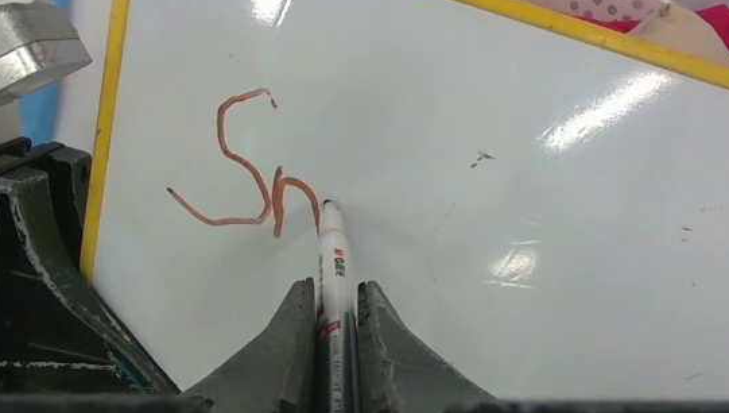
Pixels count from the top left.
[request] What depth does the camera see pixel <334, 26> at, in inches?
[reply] 7.5
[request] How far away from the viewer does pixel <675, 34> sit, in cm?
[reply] 39.0
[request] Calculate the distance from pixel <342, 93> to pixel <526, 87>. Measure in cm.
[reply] 5.9
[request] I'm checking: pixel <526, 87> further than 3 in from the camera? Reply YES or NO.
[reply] YES
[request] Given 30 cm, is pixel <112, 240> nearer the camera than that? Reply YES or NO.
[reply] YES
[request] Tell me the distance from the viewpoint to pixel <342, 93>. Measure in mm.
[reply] 197
